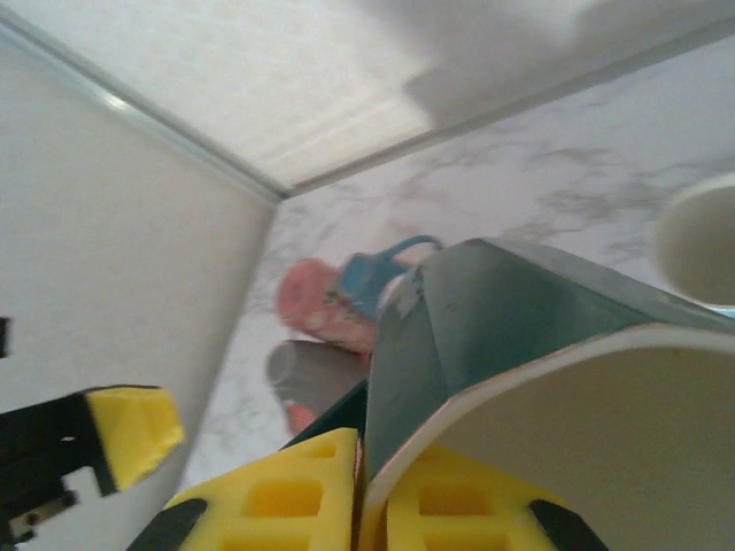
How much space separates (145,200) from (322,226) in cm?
33.1

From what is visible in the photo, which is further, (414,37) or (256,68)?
(256,68)

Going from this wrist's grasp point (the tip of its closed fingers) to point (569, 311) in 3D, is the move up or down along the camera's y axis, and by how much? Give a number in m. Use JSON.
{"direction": "up", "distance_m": 0.031}

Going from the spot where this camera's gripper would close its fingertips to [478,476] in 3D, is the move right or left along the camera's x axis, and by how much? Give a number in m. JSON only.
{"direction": "right", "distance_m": 0.017}

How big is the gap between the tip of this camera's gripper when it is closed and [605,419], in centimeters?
6.9

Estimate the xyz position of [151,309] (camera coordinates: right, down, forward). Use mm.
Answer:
(-388, 54, 808)

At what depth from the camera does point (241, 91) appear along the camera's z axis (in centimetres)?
70.4

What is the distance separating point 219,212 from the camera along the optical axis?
912 millimetres

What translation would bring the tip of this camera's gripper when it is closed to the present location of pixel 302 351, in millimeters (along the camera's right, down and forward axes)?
(-73, 45, 412)

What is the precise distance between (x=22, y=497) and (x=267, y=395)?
470 millimetres

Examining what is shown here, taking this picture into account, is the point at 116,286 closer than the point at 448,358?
No

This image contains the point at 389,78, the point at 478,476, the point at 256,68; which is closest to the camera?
the point at 478,476

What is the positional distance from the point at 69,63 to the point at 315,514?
35.70 inches

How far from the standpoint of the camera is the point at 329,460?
0.249ft

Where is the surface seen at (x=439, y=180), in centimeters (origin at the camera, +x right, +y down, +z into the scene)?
(9.6, -13.2, 60.3)

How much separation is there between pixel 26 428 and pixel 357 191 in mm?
579

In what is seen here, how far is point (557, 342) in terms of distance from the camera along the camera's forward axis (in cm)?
6.2

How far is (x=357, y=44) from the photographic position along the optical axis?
556mm

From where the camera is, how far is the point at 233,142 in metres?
0.860

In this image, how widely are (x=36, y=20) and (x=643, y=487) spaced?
2.999ft

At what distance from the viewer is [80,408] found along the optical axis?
0.260 m

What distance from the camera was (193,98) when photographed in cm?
75.5

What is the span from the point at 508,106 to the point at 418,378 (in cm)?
57.2

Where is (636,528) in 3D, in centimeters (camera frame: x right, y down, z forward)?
(7.0, 6.5, 11.6)

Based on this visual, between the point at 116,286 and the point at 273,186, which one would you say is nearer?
the point at 116,286

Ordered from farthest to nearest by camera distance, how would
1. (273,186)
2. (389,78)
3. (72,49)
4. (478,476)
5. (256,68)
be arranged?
(273,186) → (72,49) → (256,68) → (389,78) → (478,476)

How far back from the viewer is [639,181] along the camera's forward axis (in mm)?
401
